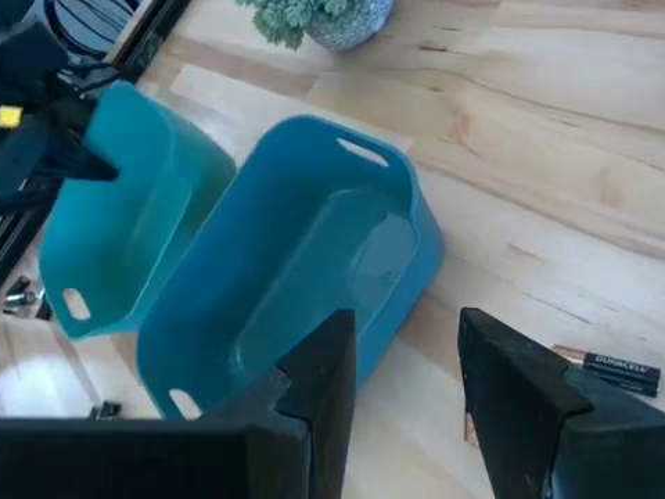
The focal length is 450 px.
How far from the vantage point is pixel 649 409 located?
58 millimetres

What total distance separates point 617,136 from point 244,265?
0.266m

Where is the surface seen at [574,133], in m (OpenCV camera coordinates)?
(0.154, -0.073, 0.276)

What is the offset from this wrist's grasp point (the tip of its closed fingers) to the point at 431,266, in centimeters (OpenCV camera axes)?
(4.3, -0.9, 16.6)

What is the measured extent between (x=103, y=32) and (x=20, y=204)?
878 millimetres

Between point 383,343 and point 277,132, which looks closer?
point 383,343

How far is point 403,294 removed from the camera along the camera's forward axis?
262 mm

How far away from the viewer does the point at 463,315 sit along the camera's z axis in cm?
10.3

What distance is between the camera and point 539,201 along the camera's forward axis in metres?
0.272

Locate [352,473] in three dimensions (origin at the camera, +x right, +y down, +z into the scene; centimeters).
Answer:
(1.3, 13.9, 27.7)

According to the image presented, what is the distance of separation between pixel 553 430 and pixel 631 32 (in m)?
0.319

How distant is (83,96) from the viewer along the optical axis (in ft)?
2.290

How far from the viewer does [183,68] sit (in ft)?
2.081

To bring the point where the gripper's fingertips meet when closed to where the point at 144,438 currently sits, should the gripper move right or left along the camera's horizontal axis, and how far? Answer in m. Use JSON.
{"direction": "left", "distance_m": 0.032}

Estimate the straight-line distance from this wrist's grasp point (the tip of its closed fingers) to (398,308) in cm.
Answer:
16.0

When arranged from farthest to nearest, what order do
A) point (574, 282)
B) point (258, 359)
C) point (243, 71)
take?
point (243, 71) → point (258, 359) → point (574, 282)

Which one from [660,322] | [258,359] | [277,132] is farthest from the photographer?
[258,359]

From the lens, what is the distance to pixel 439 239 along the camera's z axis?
0.276 metres

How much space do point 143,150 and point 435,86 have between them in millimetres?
294

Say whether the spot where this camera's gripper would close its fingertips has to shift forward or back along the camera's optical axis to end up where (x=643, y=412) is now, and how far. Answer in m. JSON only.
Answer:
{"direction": "back", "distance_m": 0.050}

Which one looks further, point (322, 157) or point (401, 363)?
point (322, 157)

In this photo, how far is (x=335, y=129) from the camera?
28.8cm

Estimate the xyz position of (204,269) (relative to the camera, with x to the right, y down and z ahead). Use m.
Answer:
(-0.091, 0.015, 0.331)

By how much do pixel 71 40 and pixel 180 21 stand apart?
2.686 feet

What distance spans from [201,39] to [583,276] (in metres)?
0.593

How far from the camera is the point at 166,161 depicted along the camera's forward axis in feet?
1.580
